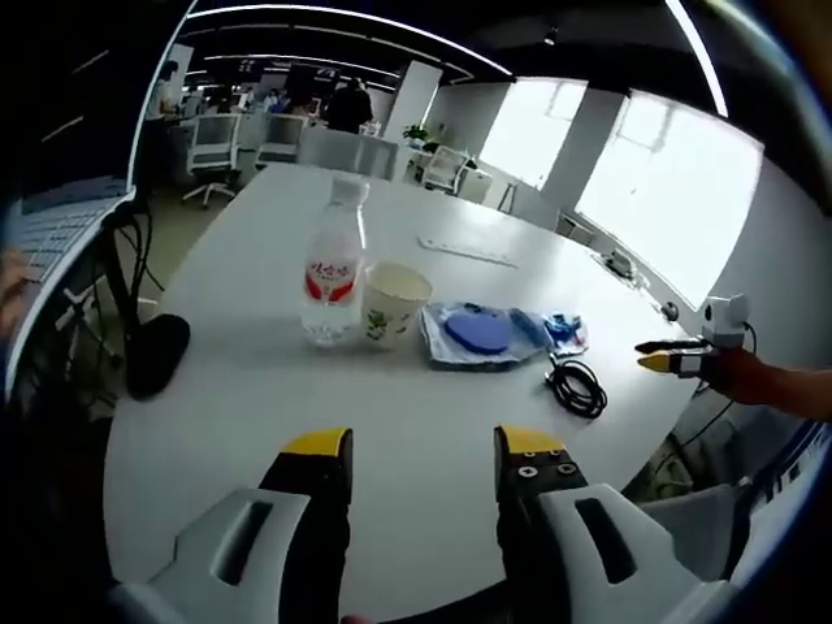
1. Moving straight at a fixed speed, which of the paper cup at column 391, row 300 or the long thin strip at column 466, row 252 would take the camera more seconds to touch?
the long thin strip
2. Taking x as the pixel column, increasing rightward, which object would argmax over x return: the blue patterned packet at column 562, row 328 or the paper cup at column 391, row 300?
the blue patterned packet
